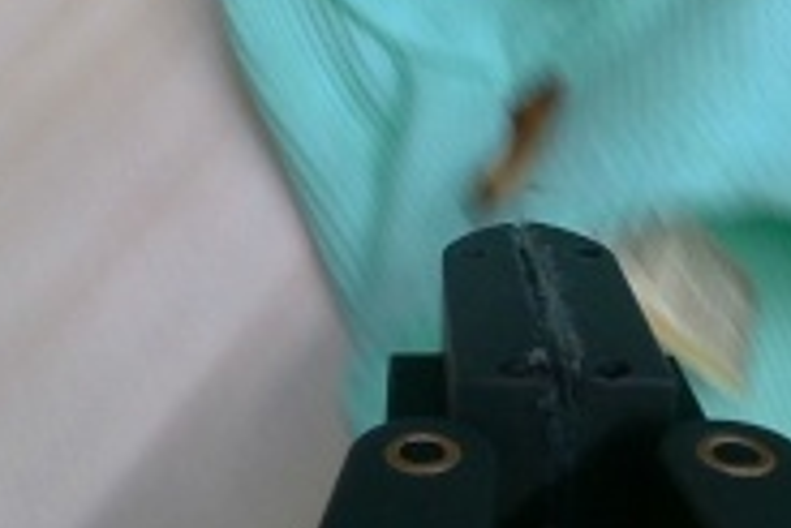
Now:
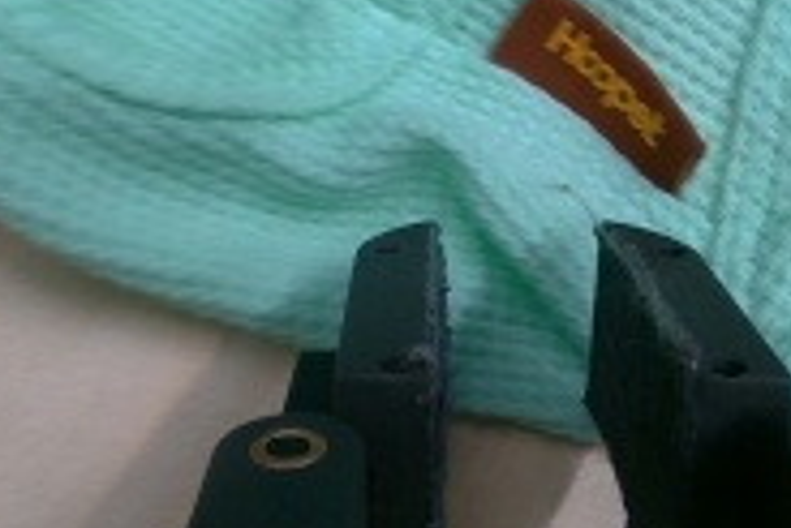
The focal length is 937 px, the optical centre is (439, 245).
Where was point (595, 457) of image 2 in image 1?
out of view
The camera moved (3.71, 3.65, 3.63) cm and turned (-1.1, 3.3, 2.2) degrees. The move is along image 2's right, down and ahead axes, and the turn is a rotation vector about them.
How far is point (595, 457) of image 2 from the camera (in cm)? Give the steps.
Same point in image 1: out of view, so can't triangulate
Depth by eye ≈ 10.5 cm
